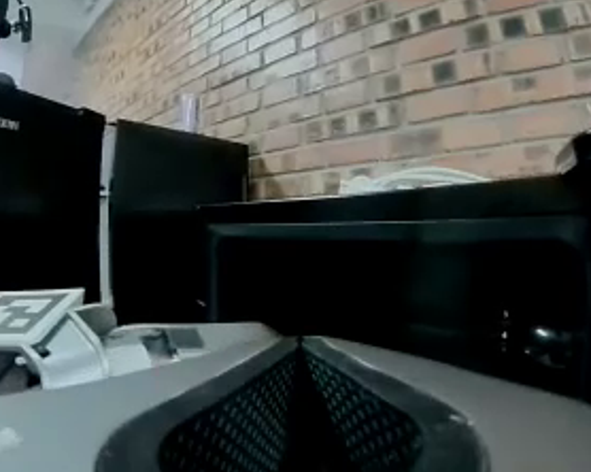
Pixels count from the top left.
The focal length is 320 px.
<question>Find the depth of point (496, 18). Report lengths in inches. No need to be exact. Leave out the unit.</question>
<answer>17</answer>
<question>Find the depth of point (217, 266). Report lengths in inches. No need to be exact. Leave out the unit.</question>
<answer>13</answer>
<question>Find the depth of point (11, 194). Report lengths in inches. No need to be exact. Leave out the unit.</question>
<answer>15</answer>
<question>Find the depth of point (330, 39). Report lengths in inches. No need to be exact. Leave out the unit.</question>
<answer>26</answer>
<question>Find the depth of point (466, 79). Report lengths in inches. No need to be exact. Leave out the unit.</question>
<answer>19</answer>
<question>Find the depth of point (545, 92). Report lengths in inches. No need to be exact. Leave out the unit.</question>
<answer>16</answer>
